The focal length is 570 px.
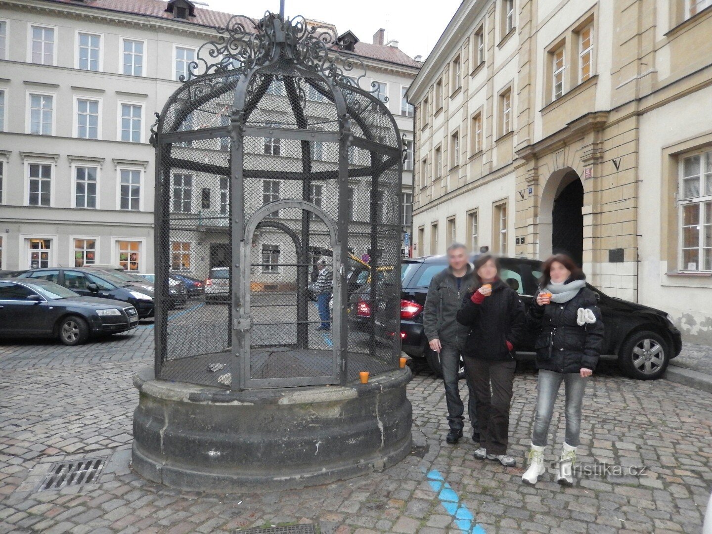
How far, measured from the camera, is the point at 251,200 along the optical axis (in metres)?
4.38

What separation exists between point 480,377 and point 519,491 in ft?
3.04

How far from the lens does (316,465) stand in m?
3.99

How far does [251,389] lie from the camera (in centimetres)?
403

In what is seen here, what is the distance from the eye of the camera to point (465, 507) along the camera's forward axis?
368 centimetres

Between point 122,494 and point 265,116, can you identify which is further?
point 265,116

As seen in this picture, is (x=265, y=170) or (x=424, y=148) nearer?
(x=265, y=170)

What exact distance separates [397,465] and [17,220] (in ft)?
112

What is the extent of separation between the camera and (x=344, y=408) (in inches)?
163

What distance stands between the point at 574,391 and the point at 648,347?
178 inches

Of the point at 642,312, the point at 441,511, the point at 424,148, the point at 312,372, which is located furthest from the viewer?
the point at 424,148

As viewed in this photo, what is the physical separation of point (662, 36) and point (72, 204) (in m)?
31.7

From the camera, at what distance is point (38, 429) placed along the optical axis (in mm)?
5496

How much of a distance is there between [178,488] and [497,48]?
61.8 ft

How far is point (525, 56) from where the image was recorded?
16.9 metres

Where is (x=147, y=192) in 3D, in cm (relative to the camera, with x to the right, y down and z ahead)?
(-1263, -451, 3434)

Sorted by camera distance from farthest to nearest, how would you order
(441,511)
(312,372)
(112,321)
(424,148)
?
(424,148) → (112,321) → (312,372) → (441,511)

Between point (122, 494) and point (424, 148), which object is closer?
point (122, 494)

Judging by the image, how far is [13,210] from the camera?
32156 millimetres

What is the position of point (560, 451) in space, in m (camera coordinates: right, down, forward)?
(1.74, 1.56, 4.80)

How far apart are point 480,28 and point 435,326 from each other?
1939 cm

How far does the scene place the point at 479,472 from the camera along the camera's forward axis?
4.29 meters

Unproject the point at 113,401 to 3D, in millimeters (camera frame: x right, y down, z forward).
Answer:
(-2800, 1559, 6555)
